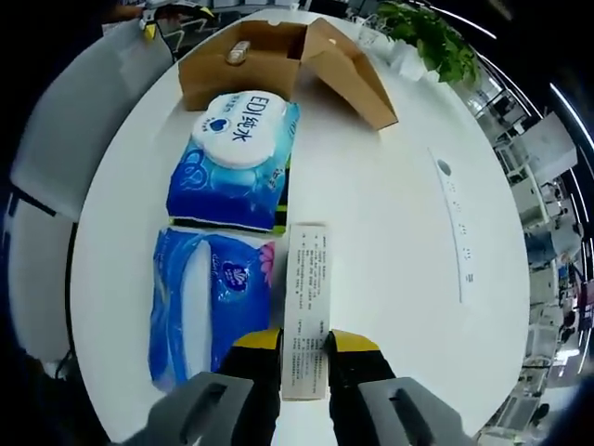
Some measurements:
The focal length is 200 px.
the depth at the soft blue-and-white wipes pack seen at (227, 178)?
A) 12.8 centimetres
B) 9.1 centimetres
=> A)
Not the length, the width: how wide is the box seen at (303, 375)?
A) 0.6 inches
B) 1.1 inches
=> B)
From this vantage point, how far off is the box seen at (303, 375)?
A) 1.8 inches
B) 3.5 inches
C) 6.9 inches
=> B)
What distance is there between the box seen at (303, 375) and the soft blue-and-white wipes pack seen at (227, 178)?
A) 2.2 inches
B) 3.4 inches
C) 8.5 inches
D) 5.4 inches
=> D)
